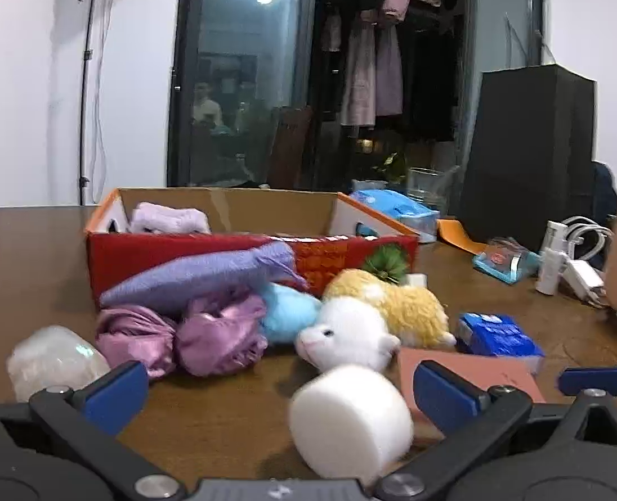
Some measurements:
Q1. Between pixel <260, 37> and pixel <463, 469>, which is nearer the lens?
A1. pixel <463, 469>

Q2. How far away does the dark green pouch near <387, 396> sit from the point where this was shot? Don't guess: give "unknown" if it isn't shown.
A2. unknown

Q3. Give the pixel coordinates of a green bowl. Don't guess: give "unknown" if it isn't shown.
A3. unknown

Q4. which one is more distant the lilac rolled cloth near <169, 218> or pixel <170, 139>
Don't guess: give "unknown" if it isn't shown.
A4. pixel <170, 139>

Q5. Is it the purple pouch near <199, 276> or pixel <445, 35> that's farther from the camera? Don't guess: give "unknown" if it isn't shown.
A5. pixel <445, 35>

Q6. What's the depth to pixel <88, 178>?
A6. roughly 175.0 centimeters

Q7. Which is further into the scene, the white foam cylinder near <348, 420> or pixel <508, 64>? Don't guess: give "unknown" if it isn't shown.
A7. pixel <508, 64>

Q8. Is pixel <175, 350> farther from the camera than the pale blue plush near <286, 307>, or is it the other way around? Don't guess: give "unknown" if it isn't shown.
A8. the pale blue plush near <286, 307>

